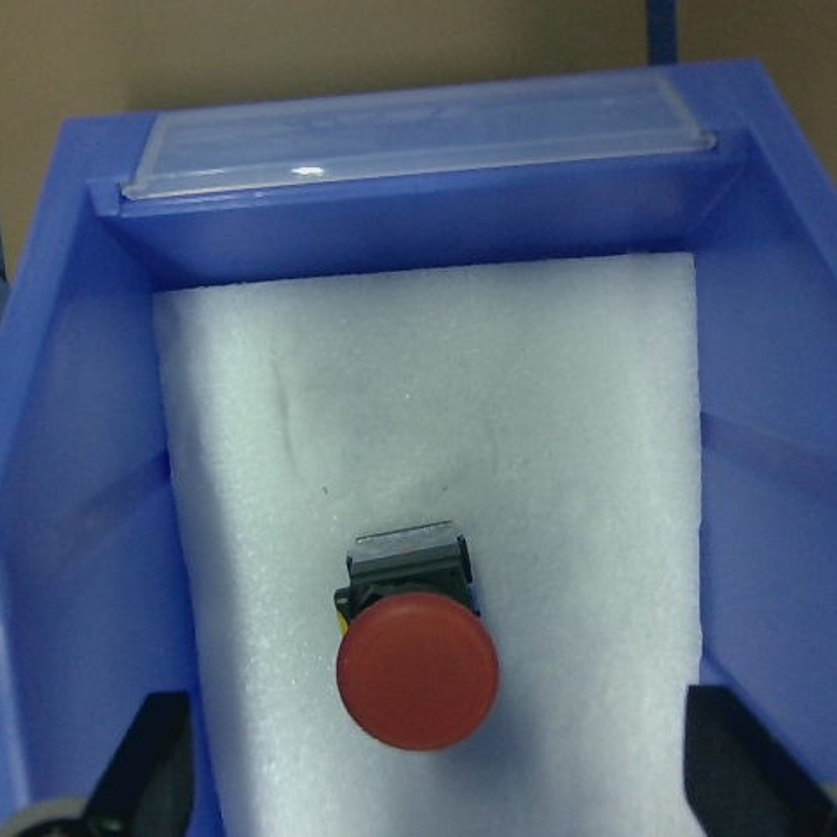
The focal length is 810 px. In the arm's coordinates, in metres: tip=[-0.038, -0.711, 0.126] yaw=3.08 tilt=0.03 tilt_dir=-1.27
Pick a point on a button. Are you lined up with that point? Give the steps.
Button: at (417, 668)
Where the gripper would land: (425, 658)
Gap right in the picture ≈ -0.002 m
Gap up in the picture ≈ -0.002 m
Picture right, in the arm's axes = (cos(yaw), sin(yaw)) = (cos(3.08), sin(3.08)) = (-0.998, 0.062)
Picture up, in the arm's axes = (-sin(yaw), cos(yaw)) = (-0.062, -0.998)
Move = gap right · picture right + gap up · picture up = -0.002 · (-0.998, 0.062) + (-0.002) · (-0.062, -0.998) = (0.002, 0.002) m
Target = tip + move = (-0.038, -0.711) + (0.002, 0.002) = (-0.036, -0.709) m
Distance to move = √(0.002² + 0.002²) = 0.003 m
Lined up (within 0.02 m)? 0.003 < 0.02, so yes
